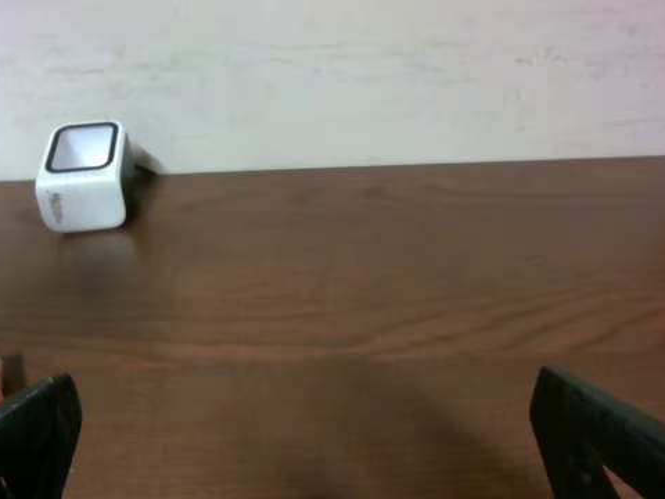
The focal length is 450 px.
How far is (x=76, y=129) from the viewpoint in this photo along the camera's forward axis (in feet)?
1.635

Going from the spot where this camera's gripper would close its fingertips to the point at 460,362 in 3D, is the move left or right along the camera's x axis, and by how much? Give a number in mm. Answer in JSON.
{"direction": "right", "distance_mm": 96}

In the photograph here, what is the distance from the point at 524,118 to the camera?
60.4cm

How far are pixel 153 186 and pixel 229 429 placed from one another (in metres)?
0.396

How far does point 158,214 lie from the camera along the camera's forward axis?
50.6 cm

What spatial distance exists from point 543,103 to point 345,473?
534 millimetres

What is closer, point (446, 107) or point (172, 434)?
point (172, 434)

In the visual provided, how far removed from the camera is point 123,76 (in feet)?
1.752

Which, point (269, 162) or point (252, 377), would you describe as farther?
point (269, 162)

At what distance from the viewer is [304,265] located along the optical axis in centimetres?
42.0

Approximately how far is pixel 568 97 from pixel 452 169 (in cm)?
16.9

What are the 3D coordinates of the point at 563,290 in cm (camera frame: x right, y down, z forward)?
(19.4, 3.4, 39.3)

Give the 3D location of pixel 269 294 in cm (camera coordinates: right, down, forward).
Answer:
(-5.5, 3.9, 38.4)

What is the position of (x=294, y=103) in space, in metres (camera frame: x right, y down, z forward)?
(-0.049, -0.186, 0.569)

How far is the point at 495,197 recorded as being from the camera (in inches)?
21.30

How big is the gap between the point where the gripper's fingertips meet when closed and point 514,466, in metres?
0.213

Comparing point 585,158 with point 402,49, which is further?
point 585,158

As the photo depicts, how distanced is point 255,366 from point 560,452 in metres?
0.250

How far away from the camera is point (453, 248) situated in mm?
447

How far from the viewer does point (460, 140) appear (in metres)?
0.613

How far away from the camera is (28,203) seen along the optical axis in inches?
20.89

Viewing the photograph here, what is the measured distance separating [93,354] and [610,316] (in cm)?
39.7

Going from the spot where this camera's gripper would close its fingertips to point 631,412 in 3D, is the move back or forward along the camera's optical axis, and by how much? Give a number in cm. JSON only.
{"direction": "back", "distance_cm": 1.9}

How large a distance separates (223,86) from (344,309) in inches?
13.50

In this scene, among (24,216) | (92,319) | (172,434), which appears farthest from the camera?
(24,216)

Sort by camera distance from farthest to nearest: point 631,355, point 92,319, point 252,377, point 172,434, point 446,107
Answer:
point 446,107, point 92,319, point 631,355, point 252,377, point 172,434

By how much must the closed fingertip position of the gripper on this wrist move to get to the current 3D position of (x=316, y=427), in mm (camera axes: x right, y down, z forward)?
(-3, 74, 180)
